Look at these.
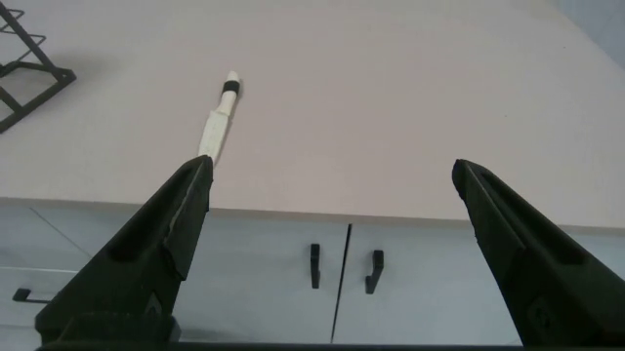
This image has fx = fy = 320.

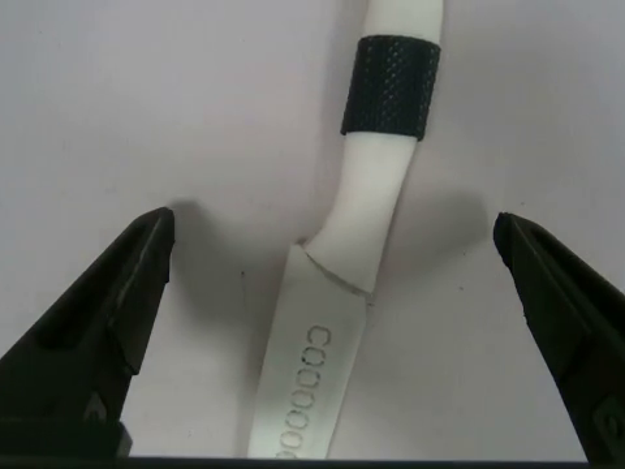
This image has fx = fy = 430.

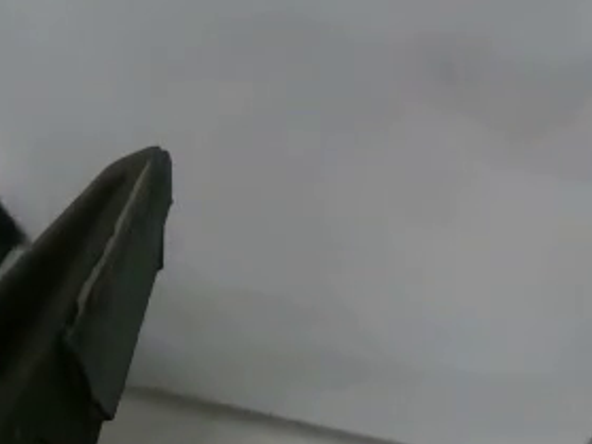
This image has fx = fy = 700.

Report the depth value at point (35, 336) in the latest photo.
88 mm

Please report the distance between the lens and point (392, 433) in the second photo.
164 mm

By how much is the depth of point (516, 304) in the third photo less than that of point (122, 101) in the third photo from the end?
111 mm

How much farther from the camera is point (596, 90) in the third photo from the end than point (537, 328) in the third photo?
98 mm

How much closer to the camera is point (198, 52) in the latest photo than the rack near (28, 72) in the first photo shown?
201 mm

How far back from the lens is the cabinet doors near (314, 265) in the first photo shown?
431 mm

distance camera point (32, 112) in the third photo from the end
448 mm

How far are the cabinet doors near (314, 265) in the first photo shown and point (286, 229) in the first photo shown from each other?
73 mm

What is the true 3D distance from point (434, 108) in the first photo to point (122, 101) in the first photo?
451 mm

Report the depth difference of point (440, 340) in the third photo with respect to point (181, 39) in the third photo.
115 mm

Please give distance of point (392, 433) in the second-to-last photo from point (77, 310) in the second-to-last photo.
128 mm

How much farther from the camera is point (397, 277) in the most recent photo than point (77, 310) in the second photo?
295 mm

